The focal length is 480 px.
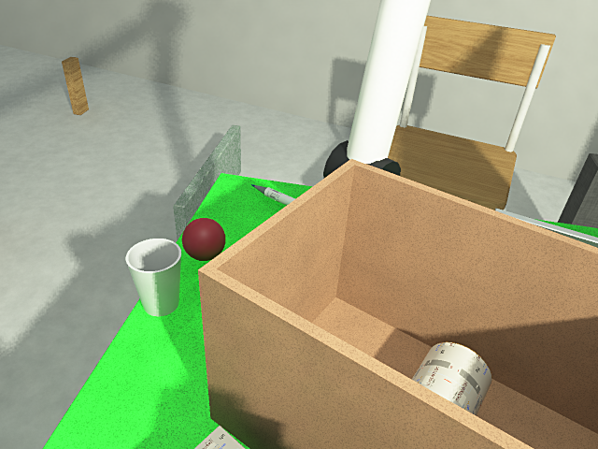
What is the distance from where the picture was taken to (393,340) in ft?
2.098

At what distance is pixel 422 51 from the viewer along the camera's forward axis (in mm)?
1664

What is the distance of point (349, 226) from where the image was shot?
62.1 cm

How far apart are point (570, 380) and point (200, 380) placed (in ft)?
1.372

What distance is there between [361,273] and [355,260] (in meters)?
0.020

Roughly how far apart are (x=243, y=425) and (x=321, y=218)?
0.236 metres

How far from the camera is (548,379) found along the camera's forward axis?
1.814 feet

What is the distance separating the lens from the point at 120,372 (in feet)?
1.889

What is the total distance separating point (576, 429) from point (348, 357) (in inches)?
14.72

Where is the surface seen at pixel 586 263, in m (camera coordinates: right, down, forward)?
(0.274, 0.037, 0.468)

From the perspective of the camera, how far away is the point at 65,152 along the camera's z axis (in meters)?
2.450

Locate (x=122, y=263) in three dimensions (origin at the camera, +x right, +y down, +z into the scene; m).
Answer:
(-0.663, 0.146, 1.797)

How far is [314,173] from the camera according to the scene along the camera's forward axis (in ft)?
7.954

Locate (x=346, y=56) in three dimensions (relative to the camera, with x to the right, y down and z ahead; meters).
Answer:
(0.259, -0.927, 2.672)

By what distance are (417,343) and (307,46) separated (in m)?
2.400

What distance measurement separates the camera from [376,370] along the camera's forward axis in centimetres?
33.4

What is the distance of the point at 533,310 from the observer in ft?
1.718

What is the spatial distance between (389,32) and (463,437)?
1.562ft

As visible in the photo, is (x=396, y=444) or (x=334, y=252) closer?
(x=396, y=444)
